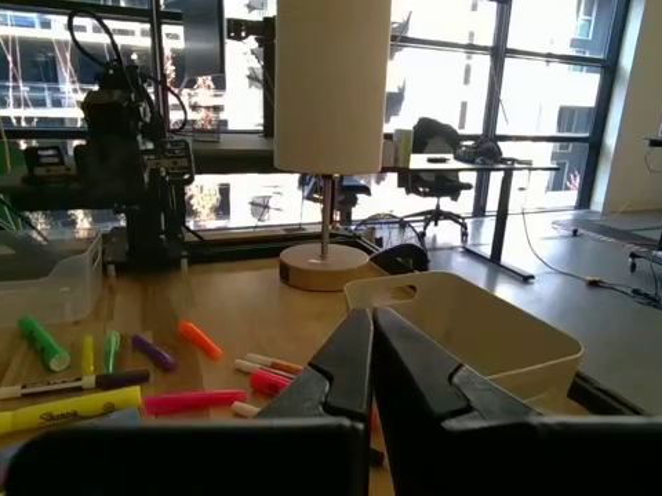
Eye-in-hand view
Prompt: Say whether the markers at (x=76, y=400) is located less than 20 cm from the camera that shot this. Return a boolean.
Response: False

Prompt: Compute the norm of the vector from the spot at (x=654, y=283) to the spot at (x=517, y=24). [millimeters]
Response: About 2368 mm

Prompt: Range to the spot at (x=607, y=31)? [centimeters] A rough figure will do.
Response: About 408 cm

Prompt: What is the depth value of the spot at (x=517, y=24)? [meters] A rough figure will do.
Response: About 3.78 m

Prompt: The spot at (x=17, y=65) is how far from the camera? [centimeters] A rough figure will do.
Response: About 290 cm

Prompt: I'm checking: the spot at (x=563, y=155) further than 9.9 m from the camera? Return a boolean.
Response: False

